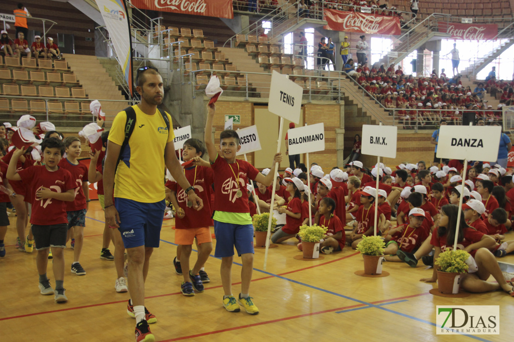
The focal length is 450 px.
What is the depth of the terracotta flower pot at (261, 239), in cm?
784.4
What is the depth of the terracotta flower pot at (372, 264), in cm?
604.3
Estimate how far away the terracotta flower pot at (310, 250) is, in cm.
698.8
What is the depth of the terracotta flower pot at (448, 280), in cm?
510.5
